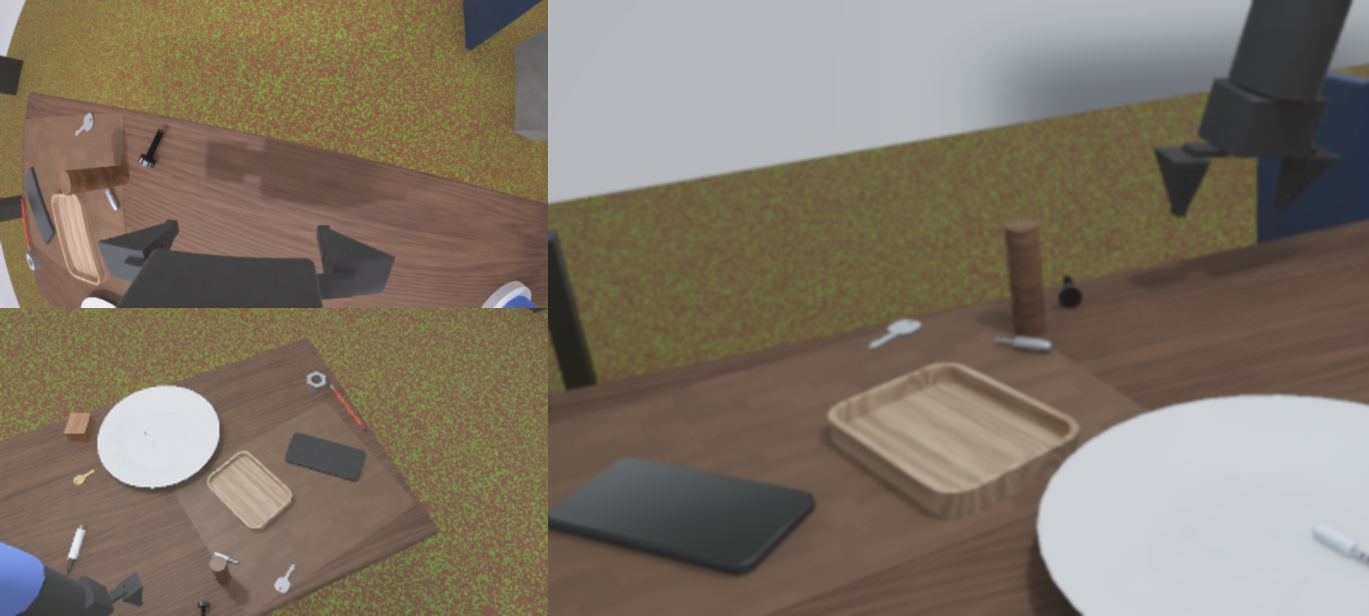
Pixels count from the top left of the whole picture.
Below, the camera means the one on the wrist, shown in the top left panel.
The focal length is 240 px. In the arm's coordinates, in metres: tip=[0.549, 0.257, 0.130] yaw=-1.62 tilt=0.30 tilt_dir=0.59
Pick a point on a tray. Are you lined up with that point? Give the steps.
Tray: pixel (77, 239)
Going straight down, the gripper lands at: (265, 209)
Gap right in the picture ≈ -0.306 m
Gap up in the picture ≈ -0.088 m
Picture right, in the arm's axes = (cos(yaw), sin(yaw)) = (cos(-1.62), sin(-1.62)) = (-0.049, -0.999)
Picture up, in the arm's axes = (-sin(yaw), cos(yaw)) = (0.999, -0.049)
Move = gap right * picture right + gap up * picture up = -0.306 * (-0.049, -0.999) + (-0.088) * (0.999, -0.049) = (-0.073, 0.310) m
Goal = tip + move = (0.549, 0.257) + (-0.073, 0.310) = (0.476, 0.567) m
Length of the move = sqrt((-0.073)^2 + 0.310^2) = 0.318 m
Lined up (within 0.02 m)? 0.318 >= 0.02, so no
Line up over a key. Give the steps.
Key: pixel (88, 123)
Going straight down, the gripper lands at: (265, 209)
Gap right in the picture ≈ -0.251 m
Gap up in the picture ≈ 0.089 m
Picture right, in the arm's axes = (cos(yaw), sin(yaw)) = (cos(-1.62), sin(-1.62)) = (-0.049, -0.999)
Picture up, in the arm's axes = (-sin(yaw), cos(yaw)) = (0.999, -0.049)
Move = gap right * picture right + gap up * picture up = -0.251 * (-0.049, -0.999) + 0.089 * (0.999, -0.049) = (0.101, 0.246) m
Goal = tip + move = (0.549, 0.257) + (0.101, 0.246) = (0.650, 0.503) m
Length of the move = sqrt(0.101^2 + 0.246^2) = 0.266 m
Lined up before the move (within 0.02 m)? 0.266 >= 0.02, so no
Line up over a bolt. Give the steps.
Bolt: pixel (149, 157)
Going straight down, the gripper lands at: (265, 209)
Gap right in the picture ≈ -0.122 m
Gap up in the picture ≈ 0.045 m
Picture right, in the arm's axes = (cos(yaw), sin(yaw)) = (cos(-1.62), sin(-1.62)) = (-0.049, -0.999)
Picture up, in the arm's axes = (-sin(yaw), cos(yaw)) = (0.999, -0.049)
Move = gap right * picture right + gap up * picture up = -0.122 * (-0.049, -0.999) + 0.045 * (0.999, -0.049) = (0.051, 0.120) m
Goal = tip + move = (0.549, 0.257) + (0.051, 0.120) = (0.600, 0.377) m
Length of the move = sqrt(0.051^2 + 0.120^2) = 0.130 m
Lined up before the move (within 0.02 m)? 0.130 >= 0.02, so no
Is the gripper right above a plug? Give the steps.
Plug: pixel (112, 199)
Going straight down, the gripper lands at: (265, 209)
Gap right in the picture ≈ -0.190 m
Gap up in the picture ≈ -0.007 m, ignoring height (the point only appears above the landing spot because of the viewpoint)
Picture right, in the arm's axes = (cos(yaw), sin(yaw)) = (cos(-1.62), sin(-1.62)) = (-0.049, -0.999)
Picture up, in the arm's axes = (-sin(yaw), cos(yaw)) = (0.999, -0.049)
Move = gap right * picture right + gap up * picture up = -0.190 * (-0.049, -0.999) + (-0.007) * (0.999, -0.049) = (0.002, 0.190) m
Goal = tip + move = (0.549, 0.257) + (0.002, 0.190) = (0.551, 0.447) m
Length of the move = sqrt(0.002^2 + 0.190^2) = 0.190 m
Lined up (within 0.02 m)? 0.190 >= 0.02, so no
